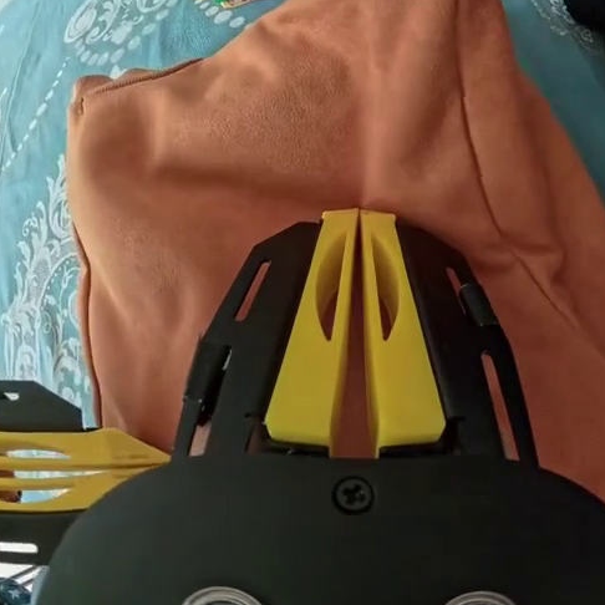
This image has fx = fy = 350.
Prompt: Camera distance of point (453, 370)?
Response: 2.8 inches

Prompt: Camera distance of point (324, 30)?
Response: 5.2 inches

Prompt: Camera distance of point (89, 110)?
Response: 7.5 inches

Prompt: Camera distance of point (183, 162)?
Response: 6.6 inches

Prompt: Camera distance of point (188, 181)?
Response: 6.6 inches

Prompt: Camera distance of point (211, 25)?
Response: 10.5 inches

